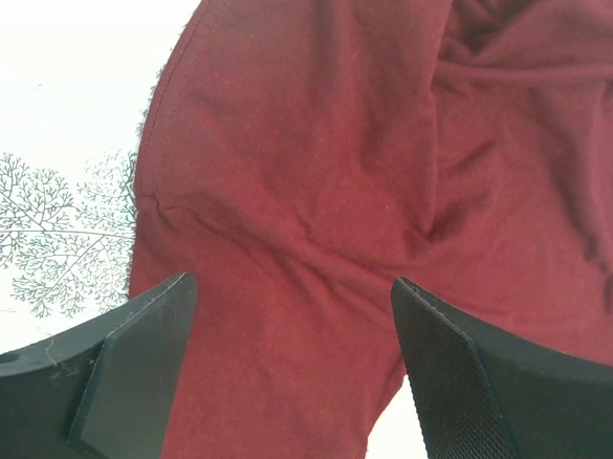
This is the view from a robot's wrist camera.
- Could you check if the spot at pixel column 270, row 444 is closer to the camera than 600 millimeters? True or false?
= true
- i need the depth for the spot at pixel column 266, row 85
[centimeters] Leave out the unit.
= 20.0
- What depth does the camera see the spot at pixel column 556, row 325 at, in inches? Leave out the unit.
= 15.5
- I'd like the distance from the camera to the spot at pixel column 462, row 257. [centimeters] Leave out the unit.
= 29.7
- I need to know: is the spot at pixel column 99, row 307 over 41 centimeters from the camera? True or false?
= false
